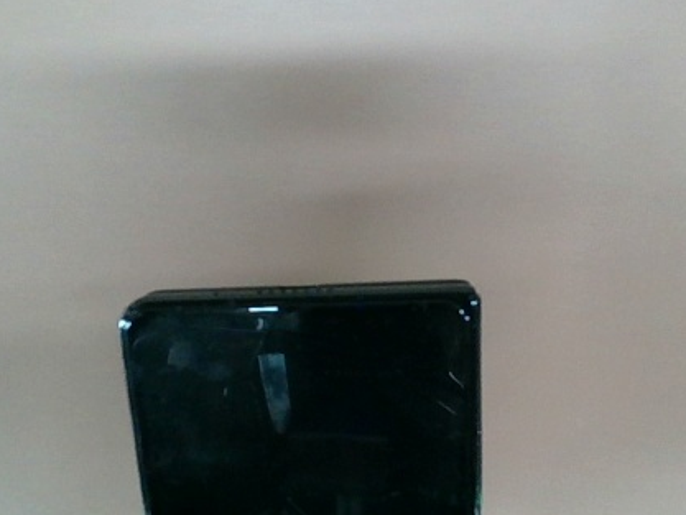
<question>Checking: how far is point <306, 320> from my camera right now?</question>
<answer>11.9 centimeters.</answer>
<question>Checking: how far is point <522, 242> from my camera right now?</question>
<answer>30.5 centimeters.</answer>
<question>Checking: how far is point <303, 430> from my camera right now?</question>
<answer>12.3 centimeters.</answer>
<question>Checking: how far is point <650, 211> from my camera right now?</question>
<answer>30.1 centimeters.</answer>
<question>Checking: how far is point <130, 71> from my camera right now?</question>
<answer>27.3 centimeters.</answer>
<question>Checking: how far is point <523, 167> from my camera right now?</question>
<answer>29.2 centimeters.</answer>
